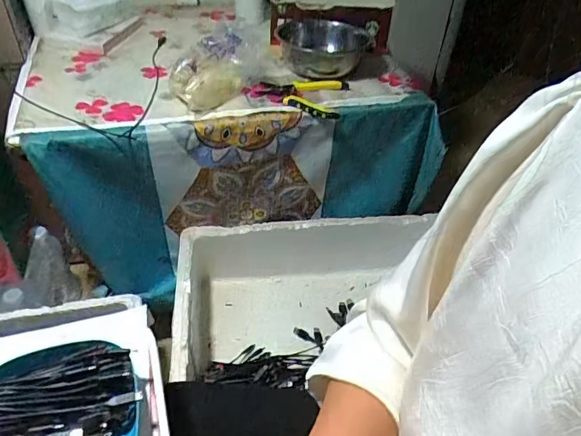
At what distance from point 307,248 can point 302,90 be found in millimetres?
322

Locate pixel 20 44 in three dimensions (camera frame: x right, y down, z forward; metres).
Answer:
(-0.501, -0.322, 0.867)

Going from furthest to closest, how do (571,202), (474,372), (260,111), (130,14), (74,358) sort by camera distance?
(130,14), (260,111), (74,358), (474,372), (571,202)

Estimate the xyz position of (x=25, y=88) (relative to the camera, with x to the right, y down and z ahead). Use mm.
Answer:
(-447, -218, 788)

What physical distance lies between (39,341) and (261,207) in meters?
0.526

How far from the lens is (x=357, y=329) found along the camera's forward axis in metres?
0.418

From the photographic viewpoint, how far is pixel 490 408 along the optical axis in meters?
0.255

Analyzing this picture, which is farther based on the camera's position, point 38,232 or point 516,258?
point 38,232

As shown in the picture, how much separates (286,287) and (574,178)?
0.800 meters

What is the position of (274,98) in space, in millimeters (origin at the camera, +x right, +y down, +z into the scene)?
(-28, -212, 831)

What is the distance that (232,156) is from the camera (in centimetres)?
82.1

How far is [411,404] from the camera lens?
0.314 meters

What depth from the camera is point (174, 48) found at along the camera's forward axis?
3.077ft

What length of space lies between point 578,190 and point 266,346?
738mm

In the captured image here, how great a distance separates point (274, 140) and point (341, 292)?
1.223 ft

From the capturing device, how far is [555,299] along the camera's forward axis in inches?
9.12

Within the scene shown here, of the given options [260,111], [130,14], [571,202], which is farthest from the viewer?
[130,14]

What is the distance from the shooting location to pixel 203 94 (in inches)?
30.78

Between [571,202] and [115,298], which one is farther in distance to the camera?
[115,298]

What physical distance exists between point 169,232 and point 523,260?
2.454ft

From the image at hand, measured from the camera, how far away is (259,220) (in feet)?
3.145

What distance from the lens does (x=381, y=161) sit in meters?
0.978
